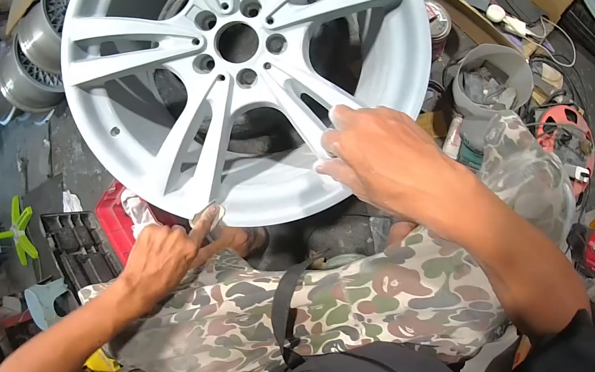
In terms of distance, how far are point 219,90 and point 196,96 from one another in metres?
0.035

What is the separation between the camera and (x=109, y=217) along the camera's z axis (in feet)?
2.528

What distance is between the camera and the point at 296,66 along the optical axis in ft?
1.326

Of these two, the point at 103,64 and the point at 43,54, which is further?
the point at 43,54

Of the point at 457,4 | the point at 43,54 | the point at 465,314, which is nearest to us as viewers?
the point at 465,314

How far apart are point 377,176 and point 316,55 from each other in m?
0.423

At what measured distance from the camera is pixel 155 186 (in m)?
0.414

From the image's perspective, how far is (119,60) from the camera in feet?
1.176

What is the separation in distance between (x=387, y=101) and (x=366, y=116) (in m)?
0.204

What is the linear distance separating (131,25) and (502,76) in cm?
73.6

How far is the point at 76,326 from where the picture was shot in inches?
9.01

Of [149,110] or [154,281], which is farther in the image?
[149,110]

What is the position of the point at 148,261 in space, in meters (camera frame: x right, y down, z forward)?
(-0.176, 0.089, 0.314)

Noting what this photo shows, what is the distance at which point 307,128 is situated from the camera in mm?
410

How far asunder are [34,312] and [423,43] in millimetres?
1780

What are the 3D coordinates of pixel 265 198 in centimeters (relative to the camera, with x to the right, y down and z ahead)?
(-4.8, 1.9, 44.9)

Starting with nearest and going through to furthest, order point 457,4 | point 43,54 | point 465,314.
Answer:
point 465,314 < point 457,4 < point 43,54

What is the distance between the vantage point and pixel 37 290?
0.974 m

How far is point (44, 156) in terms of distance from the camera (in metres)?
1.051

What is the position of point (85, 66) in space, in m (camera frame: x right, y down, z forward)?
(-0.309, -0.192, 0.340)

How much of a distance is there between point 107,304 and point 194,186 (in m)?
0.219

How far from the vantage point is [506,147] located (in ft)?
0.931

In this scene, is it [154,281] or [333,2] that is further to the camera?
[333,2]
